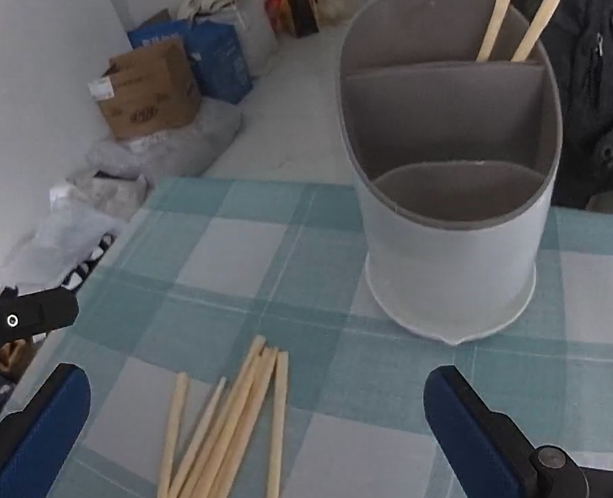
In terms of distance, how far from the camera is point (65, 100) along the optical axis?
997mm

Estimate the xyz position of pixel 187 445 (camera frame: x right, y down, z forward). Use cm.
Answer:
(-6.9, 11.8, 22.2)

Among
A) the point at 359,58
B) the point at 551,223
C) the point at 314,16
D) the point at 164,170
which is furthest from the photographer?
the point at 314,16

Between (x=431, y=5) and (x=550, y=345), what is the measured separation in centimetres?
20.7

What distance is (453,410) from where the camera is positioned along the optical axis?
93 millimetres

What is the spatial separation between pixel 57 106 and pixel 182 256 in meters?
0.968

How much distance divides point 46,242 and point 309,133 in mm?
774

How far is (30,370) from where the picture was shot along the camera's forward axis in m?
0.274

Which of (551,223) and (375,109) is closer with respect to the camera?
(375,109)

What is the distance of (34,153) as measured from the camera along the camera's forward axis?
935 millimetres

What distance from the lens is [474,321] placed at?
0.715 ft

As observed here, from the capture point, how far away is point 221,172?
113.1 cm

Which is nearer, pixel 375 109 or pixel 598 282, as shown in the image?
pixel 375 109

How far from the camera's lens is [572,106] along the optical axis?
0.346 meters

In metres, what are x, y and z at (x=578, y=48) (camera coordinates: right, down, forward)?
(0.263, -0.185, 0.298)

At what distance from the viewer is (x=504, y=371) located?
0.710 feet

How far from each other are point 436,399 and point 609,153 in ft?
1.302

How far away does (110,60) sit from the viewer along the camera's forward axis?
111.1 cm

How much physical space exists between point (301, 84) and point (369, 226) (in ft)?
4.365

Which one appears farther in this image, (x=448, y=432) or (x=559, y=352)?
(x=559, y=352)

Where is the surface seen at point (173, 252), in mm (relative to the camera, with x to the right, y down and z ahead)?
(-111, 3, 337)

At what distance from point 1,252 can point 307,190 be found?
947mm

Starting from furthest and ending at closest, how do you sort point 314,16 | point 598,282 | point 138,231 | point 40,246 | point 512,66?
point 314,16
point 40,246
point 138,231
point 598,282
point 512,66
